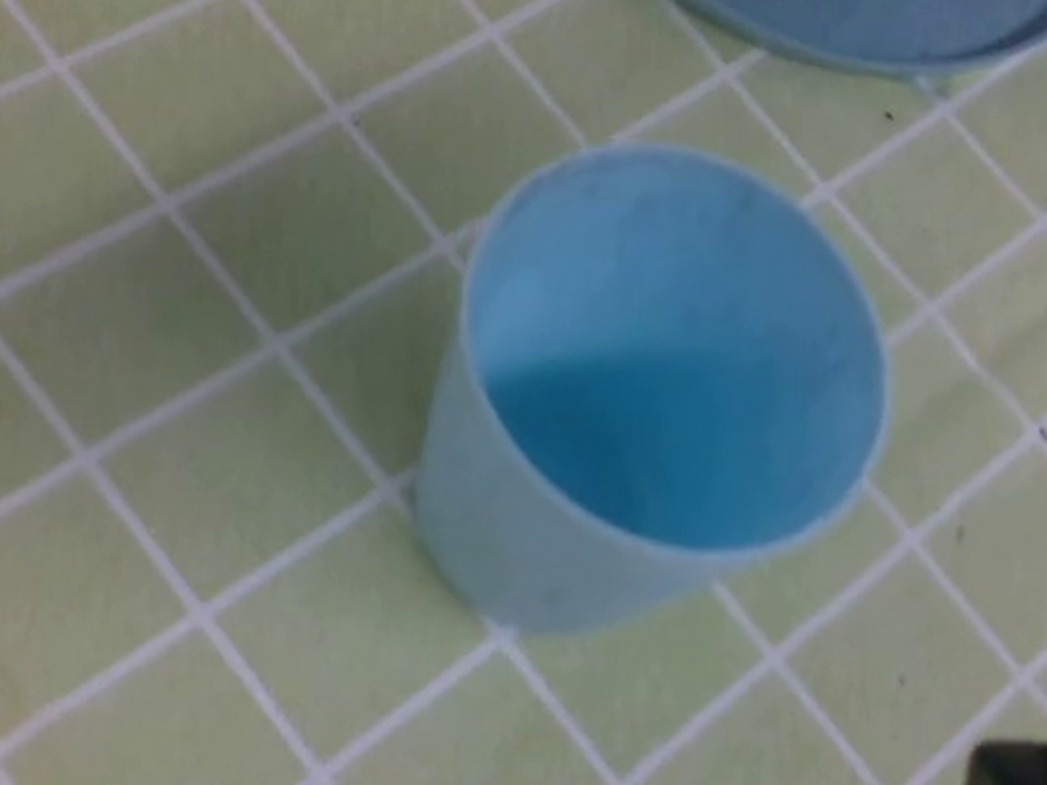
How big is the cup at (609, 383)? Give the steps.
True size: about 9.5 cm
Edge pixels: (418, 473), (849, 271)
Size in pixels = sqrt((849 - 418)^2 + (473 - 271)^2) = 476 px
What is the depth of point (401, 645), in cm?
33.0
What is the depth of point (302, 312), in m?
0.356
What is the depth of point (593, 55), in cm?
41.1
